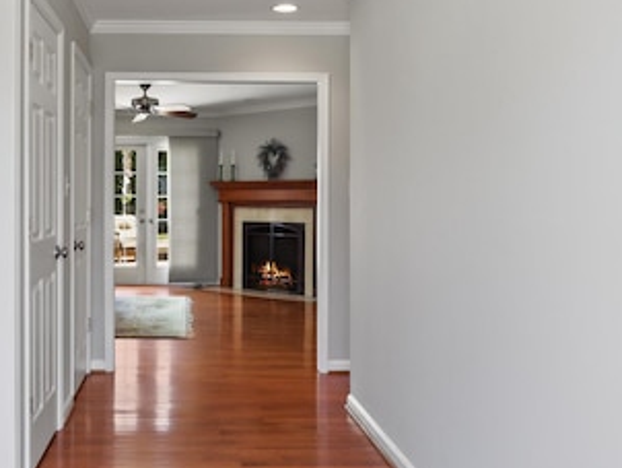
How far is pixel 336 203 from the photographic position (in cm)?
506

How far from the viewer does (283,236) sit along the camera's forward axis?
29.0ft

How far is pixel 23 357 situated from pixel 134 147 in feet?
23.1

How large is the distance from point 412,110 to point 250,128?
244 inches

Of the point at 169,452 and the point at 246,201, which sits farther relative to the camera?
the point at 246,201

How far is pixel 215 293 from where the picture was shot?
346 inches

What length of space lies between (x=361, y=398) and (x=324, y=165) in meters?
1.69

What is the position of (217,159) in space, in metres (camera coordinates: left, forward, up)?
(1.24, 9.37, 0.97)

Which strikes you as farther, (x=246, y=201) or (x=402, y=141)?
(x=246, y=201)

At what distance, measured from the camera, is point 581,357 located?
5.97ft

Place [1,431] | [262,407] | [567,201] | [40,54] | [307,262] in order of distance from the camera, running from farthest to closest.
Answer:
[307,262], [262,407], [40,54], [1,431], [567,201]

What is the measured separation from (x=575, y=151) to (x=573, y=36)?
27cm

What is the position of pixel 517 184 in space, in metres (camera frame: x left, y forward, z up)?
(-0.55, 2.12, 0.14)

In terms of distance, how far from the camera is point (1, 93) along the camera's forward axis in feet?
8.04

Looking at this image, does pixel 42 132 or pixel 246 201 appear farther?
pixel 246 201

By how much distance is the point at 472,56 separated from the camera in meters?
2.42

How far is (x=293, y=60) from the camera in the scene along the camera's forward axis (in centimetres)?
491

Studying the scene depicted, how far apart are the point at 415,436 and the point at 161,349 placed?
3.02m

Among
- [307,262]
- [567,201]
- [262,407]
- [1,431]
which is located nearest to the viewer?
[567,201]

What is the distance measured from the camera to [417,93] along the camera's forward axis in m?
2.99

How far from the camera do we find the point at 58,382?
3445 millimetres

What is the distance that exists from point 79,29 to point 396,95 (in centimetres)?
205

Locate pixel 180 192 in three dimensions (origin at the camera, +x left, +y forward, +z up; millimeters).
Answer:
(1732, 9411, 544)
